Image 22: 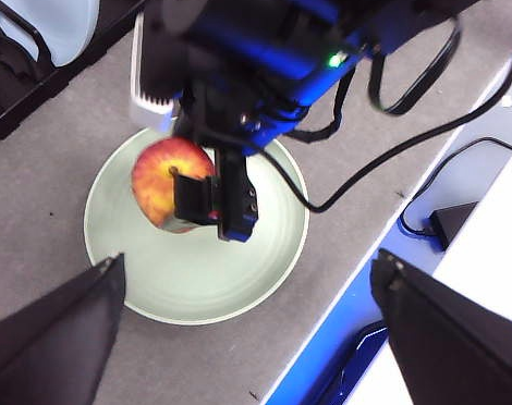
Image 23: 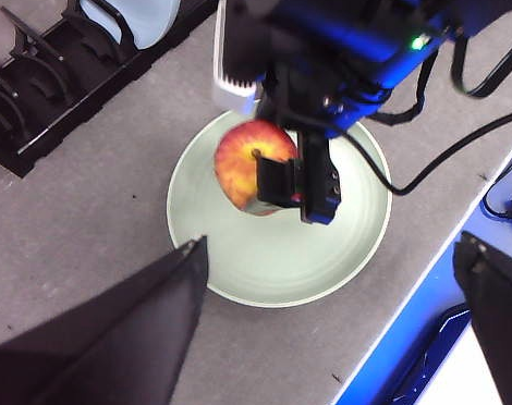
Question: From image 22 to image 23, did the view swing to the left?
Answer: Yes.

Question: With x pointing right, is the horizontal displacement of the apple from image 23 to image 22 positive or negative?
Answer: Negative.

